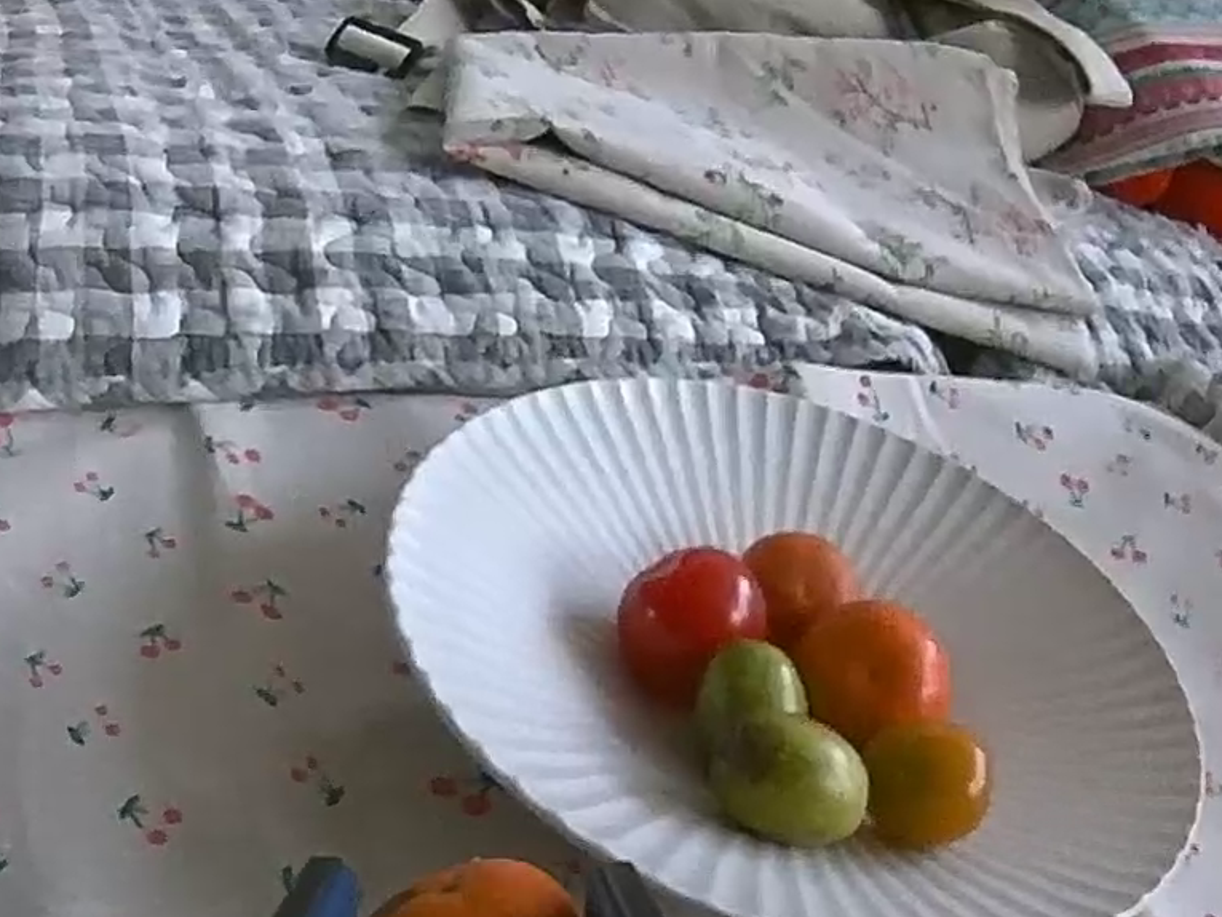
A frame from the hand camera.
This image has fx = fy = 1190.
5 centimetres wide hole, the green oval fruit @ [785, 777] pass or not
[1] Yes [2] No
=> 1
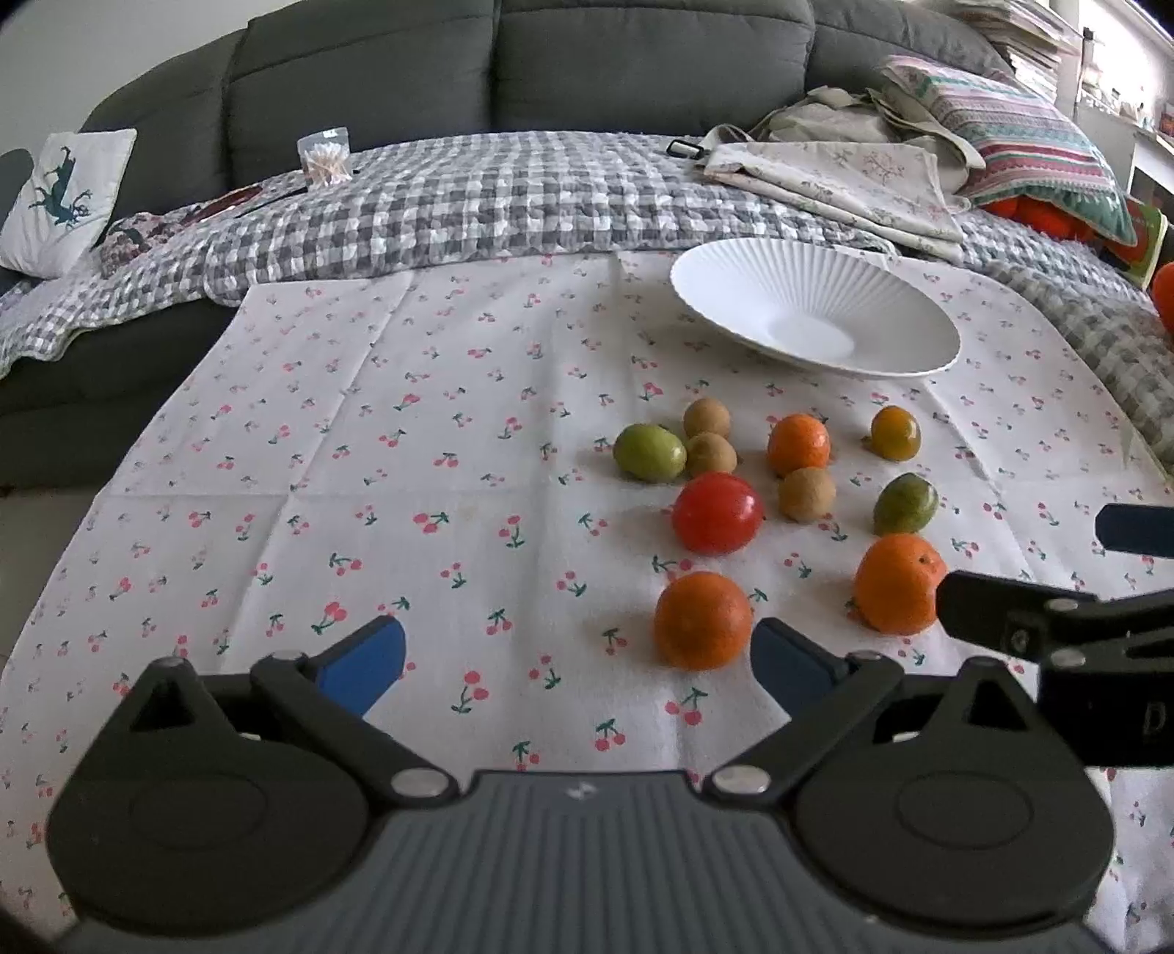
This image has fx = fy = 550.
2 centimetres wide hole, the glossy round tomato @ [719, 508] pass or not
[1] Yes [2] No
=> 2
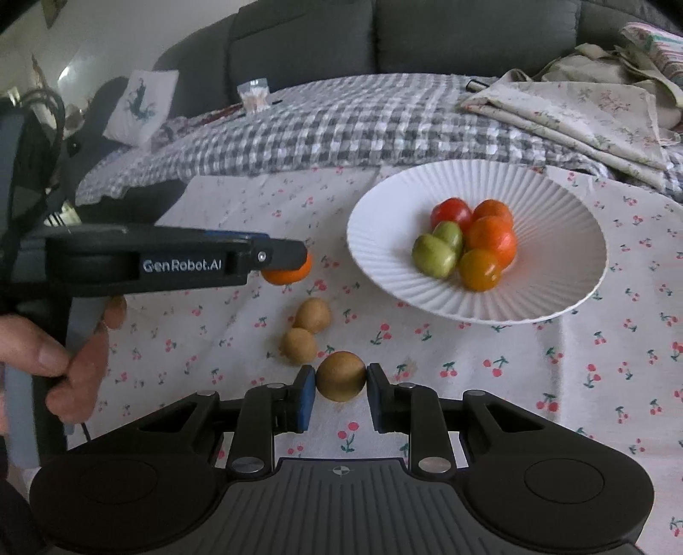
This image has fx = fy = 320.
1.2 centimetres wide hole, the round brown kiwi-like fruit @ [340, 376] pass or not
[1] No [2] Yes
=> 1
